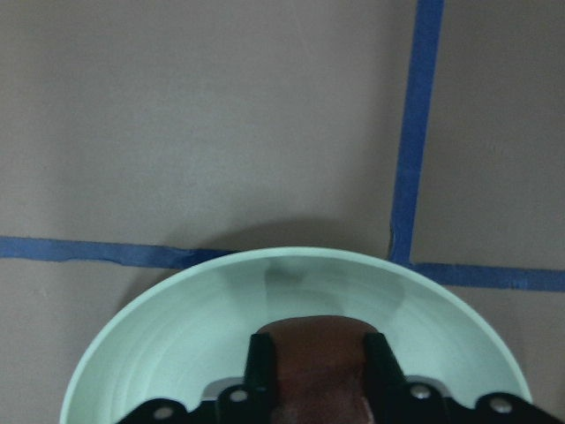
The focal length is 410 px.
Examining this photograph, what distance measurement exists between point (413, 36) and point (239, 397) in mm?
138

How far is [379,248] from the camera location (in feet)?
0.570

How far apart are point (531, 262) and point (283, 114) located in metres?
0.123

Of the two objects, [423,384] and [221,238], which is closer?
[423,384]

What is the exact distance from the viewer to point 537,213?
170 millimetres

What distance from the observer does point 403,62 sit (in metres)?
0.156

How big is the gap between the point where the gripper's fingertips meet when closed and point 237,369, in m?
0.043

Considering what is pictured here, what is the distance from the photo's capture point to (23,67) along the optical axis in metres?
0.158

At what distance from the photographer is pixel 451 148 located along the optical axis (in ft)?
0.537

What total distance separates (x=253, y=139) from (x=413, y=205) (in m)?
0.071

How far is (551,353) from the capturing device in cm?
18.6

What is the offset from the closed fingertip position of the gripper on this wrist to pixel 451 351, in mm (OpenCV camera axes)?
(57, 0, 11)

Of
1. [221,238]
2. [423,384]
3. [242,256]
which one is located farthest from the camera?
[221,238]

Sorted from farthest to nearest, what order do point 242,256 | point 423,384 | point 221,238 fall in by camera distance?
point 221,238 → point 242,256 → point 423,384

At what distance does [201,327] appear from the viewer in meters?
0.177

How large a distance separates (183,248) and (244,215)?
30mm

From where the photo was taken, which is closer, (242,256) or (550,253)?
(242,256)

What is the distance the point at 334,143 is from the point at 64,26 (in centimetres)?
11.2

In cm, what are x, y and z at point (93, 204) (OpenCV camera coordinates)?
(-8.0, -0.4, 17.1)

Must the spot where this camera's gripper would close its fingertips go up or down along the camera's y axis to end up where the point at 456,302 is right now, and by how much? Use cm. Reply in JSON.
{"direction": "up", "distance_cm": 2.5}

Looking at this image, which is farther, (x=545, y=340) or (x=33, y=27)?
(x=545, y=340)

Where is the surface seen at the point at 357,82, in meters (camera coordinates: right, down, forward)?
(0.028, -0.051, 0.158)

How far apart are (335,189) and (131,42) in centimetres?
9.7

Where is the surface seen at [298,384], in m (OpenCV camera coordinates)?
(0.005, 0.057, 0.138)

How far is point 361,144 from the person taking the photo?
0.164 m

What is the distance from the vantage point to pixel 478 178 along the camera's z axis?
16.6 centimetres

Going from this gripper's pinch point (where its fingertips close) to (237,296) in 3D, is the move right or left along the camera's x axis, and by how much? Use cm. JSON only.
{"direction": "left", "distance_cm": 3.2}
